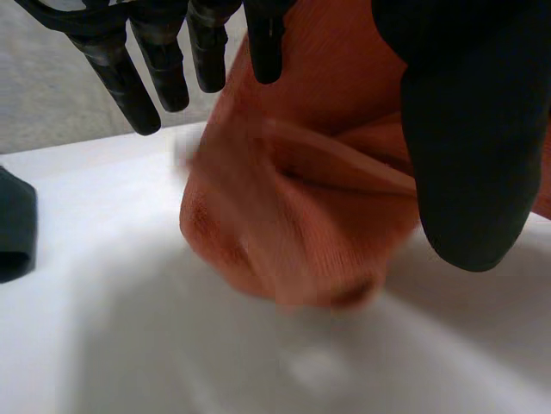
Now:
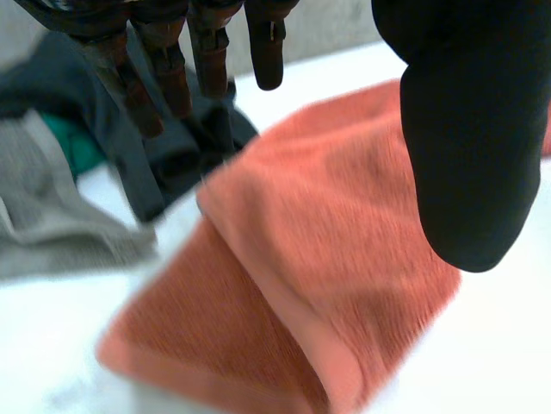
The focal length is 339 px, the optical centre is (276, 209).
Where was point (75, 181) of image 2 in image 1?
out of view
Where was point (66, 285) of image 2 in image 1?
out of view
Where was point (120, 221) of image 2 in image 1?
out of view
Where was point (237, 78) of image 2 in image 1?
[79, 143]
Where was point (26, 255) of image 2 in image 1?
out of view
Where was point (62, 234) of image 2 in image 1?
out of view
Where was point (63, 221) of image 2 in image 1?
out of view
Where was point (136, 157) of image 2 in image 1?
out of view
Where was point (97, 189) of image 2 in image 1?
out of view
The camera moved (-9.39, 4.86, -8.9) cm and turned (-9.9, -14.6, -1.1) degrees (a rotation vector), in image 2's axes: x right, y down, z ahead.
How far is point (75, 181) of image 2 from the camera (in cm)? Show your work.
In image 1: out of view, so can't triangulate
Depth ≈ 35.3 cm
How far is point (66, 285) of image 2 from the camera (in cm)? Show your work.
In image 1: out of view, so can't triangulate
Depth ≈ 24.0 cm
